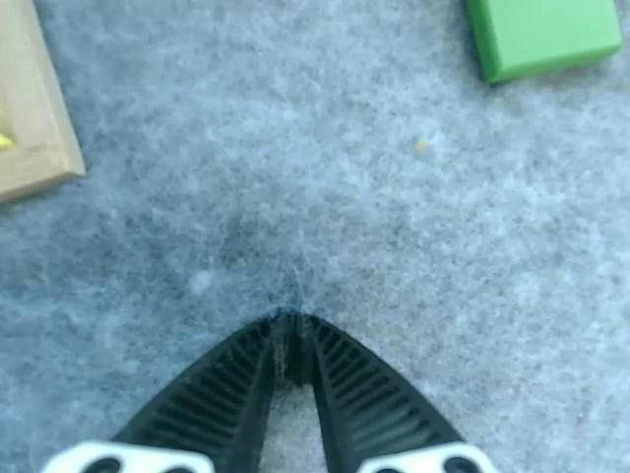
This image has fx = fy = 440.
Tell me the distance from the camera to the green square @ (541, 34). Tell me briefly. The camera is separated from the green square @ (541, 34) by 12.2cm.
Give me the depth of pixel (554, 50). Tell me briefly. Pixel (554, 50) appears at a camera distance of 12.3cm.
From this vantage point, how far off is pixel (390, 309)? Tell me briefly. In camera coordinates, pixel (390, 309) has a depth of 12.6cm.
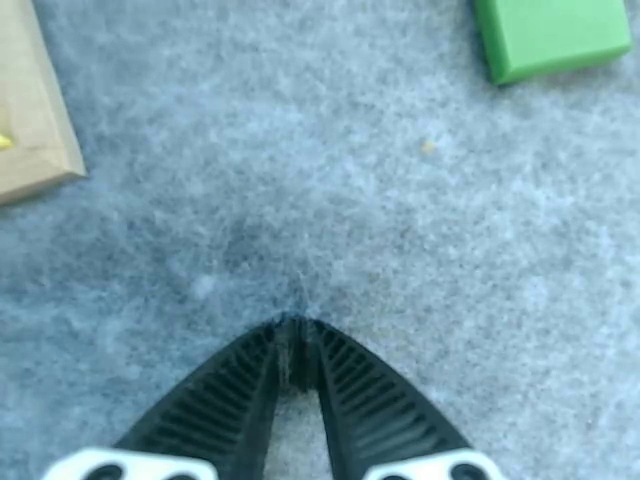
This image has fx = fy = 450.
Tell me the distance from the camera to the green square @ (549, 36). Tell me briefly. The camera is separated from the green square @ (549, 36) by 12.3cm.
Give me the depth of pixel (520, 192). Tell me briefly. Pixel (520, 192) appears at a camera distance of 12.9cm.
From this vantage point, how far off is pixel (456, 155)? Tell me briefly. In camera coordinates, pixel (456, 155) has a depth of 12.7cm.
